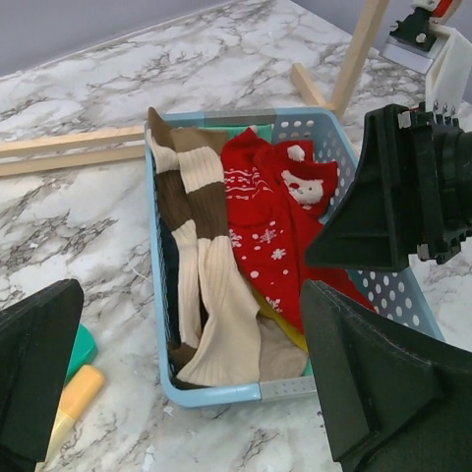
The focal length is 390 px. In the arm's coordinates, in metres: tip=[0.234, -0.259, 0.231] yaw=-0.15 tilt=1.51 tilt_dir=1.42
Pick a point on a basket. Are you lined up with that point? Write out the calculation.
Basket: pixel (395, 295)
Going straight down, the gripper lands at: (186, 388)
Gap right in the picture ≈ 0.178 m
Gap up in the picture ≈ 0.087 m
Picture right, in the arm's axes = (cos(yaw), sin(yaw)) = (cos(-0.15), sin(-0.15)) = (0.989, -0.149)
Picture up, in the arm's axes = (-sin(yaw), cos(yaw)) = (0.149, 0.989)
Move = gap right × picture right + gap up × picture up = 0.178 × (0.989, -0.149) + 0.087 × (0.149, 0.989) = (0.189, 0.060) m
Goal = tip + move = (0.234, -0.259) + (0.189, 0.060) = (0.423, -0.199) m
Length of the move = √(0.189² + 0.060²) = 0.198 m
Lined up (within 0.02 m)? 0.198 ≥ 0.02, so no
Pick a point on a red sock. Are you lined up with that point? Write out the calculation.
Red sock: pixel (260, 223)
Going straight down, the gripper lands at: (186, 388)
Gap right in the picture ≈ 0.063 m
Gap up in the picture ≈ 0.156 m
Picture right, in the arm's axes = (cos(yaw), sin(yaw)) = (cos(-0.15), sin(-0.15)) = (0.989, -0.149)
Picture up, in the arm's axes = (-sin(yaw), cos(yaw)) = (0.149, 0.989)
Move = gap right × picture right + gap up × picture up = 0.063 × (0.989, -0.149) + 0.156 × (0.149, 0.989) = (0.086, 0.145) m
Goal = tip + move = (0.234, -0.259) + (0.086, 0.145) = (0.320, -0.114) m
Length of the move = √(0.086² + 0.145²) = 0.169 m
Lined up (within 0.02 m)? 0.169 ≥ 0.02, so no
